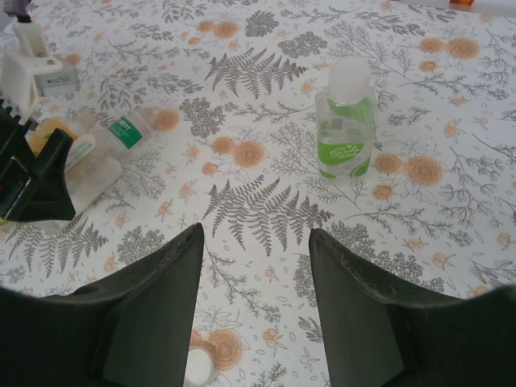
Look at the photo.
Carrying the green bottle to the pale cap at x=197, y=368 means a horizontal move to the left in the frame.
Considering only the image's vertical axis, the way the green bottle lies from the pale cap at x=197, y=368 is up.
